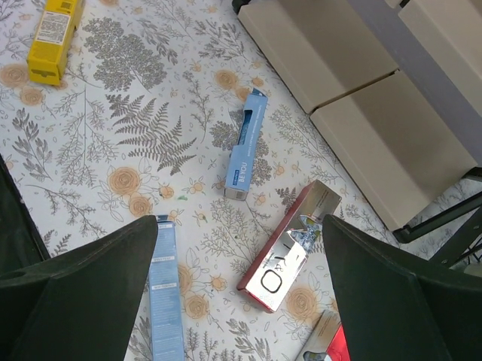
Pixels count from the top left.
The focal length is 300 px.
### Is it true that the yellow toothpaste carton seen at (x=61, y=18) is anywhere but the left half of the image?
No

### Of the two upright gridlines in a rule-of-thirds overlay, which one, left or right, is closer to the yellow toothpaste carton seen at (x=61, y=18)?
Left

